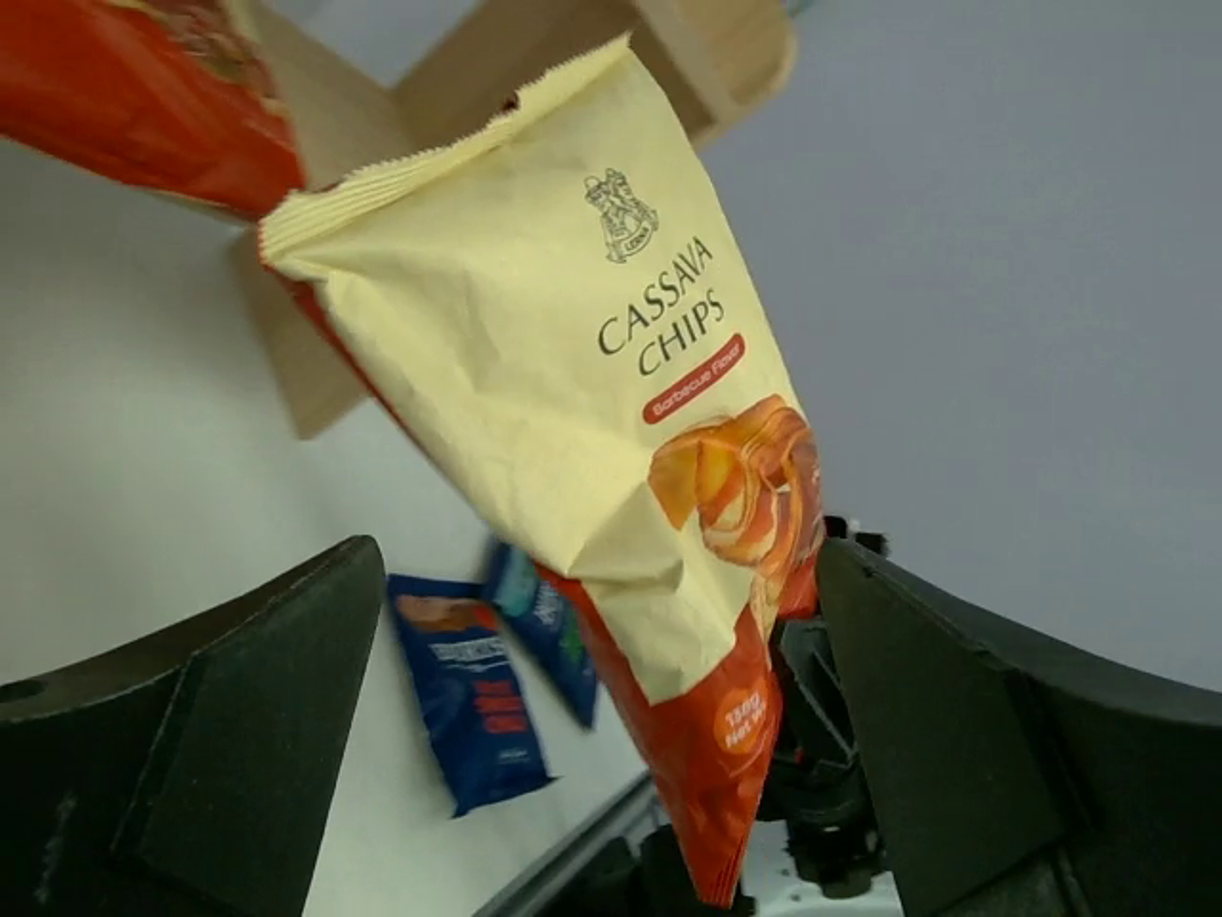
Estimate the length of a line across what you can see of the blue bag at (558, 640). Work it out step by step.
True size ≈ 18.5 cm
Edges: (492, 554), (597, 691)
Size in pixels = sqrt((597 - 492)^2 + (691 - 554)^2) = 173 px
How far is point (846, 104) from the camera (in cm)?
82.5
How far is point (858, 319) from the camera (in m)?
0.821
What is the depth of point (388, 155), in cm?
52.1
